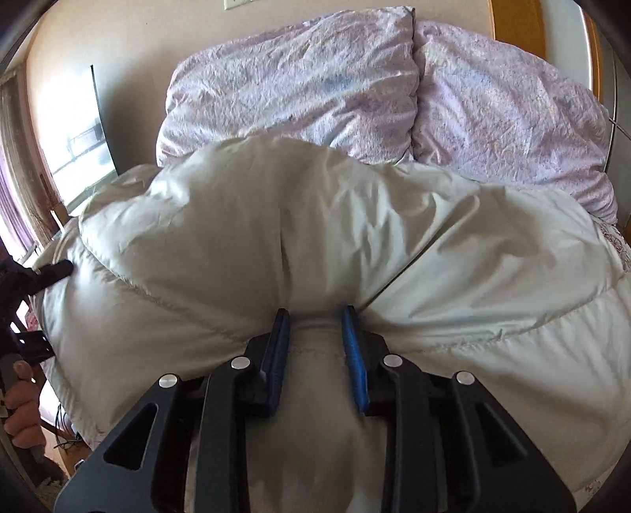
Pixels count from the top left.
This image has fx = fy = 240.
Is the spot at (210,283) nearer the camera than the spot at (254,75) is?
yes
distance camera the white padded coat at pixel (316,221)
12.7 cm
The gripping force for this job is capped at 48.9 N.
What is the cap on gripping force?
48.9 N
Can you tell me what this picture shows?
Two black gripper jaws reach toward a puffy, cream-coloured padded item lying in front of two pale patterned pillows.
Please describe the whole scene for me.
A large, shiny off-white padded item fills the middle of the view, with black gripper jaws in front of it. Two pale pinkish-lilac pillows rest behind it against a beige wall. At the left there are a bright screen-like panel, curtains and a hand near some black equipment.
How far into the scene is the spot at (281,352), counting from the camera?
9.0 cm
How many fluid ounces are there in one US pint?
There are 16 US fluid ounces in one US pint.
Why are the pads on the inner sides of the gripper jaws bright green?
They're blue, not green.
